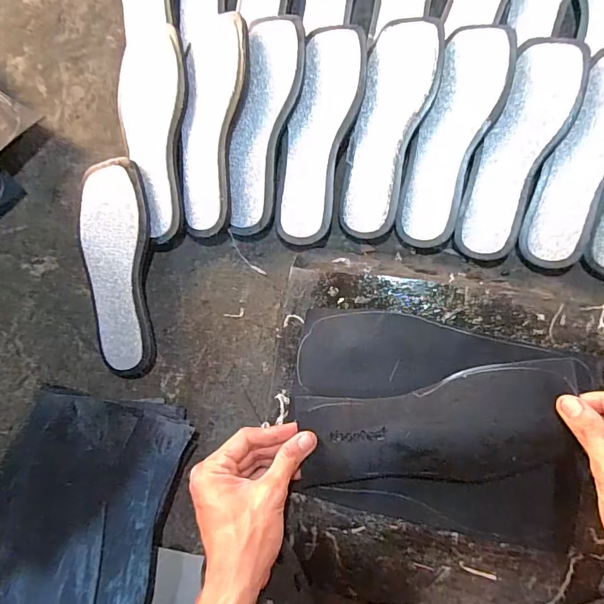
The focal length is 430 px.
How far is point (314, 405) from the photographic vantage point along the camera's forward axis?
1.355ft

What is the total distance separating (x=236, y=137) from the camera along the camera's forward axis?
469 mm

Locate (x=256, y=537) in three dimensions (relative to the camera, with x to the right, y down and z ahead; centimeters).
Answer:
(-3.5, 18.2, 33.2)

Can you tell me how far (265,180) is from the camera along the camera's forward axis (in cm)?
47.2

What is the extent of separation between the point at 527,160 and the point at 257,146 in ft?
0.925

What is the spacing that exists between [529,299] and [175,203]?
37.8cm

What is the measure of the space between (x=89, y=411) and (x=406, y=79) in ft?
1.632

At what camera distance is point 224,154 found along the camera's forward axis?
0.470 metres

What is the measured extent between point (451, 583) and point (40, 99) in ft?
2.280

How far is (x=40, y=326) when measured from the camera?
51.0cm

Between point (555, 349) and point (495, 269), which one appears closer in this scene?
point (555, 349)

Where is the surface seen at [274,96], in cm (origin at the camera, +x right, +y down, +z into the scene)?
(-3.0, -22.3, 46.6)

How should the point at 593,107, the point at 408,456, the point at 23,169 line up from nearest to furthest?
the point at 408,456 < the point at 593,107 < the point at 23,169

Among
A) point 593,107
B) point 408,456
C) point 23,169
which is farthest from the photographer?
point 23,169

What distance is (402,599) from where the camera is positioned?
40.4 cm

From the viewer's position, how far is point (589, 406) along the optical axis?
0.353m

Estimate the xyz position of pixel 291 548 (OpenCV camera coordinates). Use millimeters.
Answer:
(-11, 239, 416)

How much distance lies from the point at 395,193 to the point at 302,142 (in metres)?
0.116

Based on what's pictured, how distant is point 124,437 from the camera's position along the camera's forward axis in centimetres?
47.4

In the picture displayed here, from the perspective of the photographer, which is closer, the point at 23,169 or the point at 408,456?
the point at 408,456

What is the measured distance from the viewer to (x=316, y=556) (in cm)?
41.3

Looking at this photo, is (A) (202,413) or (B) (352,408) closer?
(B) (352,408)

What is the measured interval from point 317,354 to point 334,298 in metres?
0.058
